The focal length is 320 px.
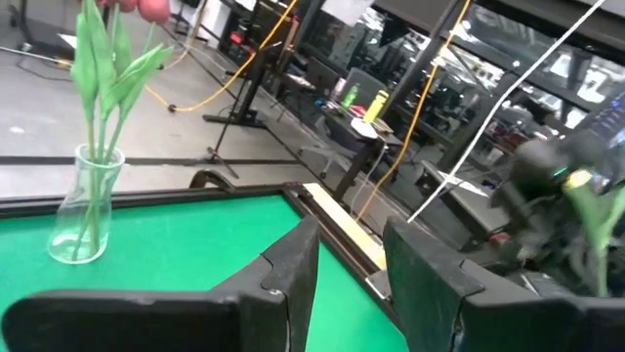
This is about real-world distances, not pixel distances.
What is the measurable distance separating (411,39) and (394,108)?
2.473 feet

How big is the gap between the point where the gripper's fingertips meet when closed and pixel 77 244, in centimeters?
40.5

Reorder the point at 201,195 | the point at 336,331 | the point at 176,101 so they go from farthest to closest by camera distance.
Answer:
the point at 176,101, the point at 201,195, the point at 336,331

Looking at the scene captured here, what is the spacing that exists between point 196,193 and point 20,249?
0.863 ft

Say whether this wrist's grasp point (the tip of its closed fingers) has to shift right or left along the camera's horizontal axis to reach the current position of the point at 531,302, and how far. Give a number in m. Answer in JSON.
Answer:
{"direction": "right", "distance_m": 0.018}

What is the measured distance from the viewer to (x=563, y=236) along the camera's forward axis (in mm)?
410

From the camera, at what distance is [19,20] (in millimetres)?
2541

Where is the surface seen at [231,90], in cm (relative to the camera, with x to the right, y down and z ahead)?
(-106.0, -111.9, 400.2)

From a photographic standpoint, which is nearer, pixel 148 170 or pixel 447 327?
pixel 447 327

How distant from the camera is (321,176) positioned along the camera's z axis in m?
3.26

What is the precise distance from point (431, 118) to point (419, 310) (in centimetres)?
370.3

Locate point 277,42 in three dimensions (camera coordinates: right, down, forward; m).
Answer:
(-0.283, -1.020, 2.363)

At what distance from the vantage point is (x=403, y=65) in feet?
11.64

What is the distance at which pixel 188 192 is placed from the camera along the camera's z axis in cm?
58.7

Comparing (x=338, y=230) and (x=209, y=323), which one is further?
(x=338, y=230)

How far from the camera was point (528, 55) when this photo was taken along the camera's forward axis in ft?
9.61

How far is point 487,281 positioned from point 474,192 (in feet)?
4.07

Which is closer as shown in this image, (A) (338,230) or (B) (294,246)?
(B) (294,246)

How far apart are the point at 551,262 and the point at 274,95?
4.39m

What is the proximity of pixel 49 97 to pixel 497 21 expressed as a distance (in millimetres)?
3791

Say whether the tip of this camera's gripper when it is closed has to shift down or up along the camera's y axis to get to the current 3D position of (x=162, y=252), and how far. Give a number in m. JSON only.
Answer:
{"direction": "down", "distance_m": 0.089}

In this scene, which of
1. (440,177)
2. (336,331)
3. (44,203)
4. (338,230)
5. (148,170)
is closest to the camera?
(44,203)

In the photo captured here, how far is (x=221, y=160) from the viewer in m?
2.52

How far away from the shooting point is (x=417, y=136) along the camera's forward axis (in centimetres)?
359.2

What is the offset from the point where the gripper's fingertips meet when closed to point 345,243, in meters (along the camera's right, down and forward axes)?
(0.057, 0.127, 0.606)

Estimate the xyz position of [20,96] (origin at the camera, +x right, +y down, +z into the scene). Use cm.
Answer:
(-187.4, -52.5, 199.5)

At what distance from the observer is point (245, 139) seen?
3.11m
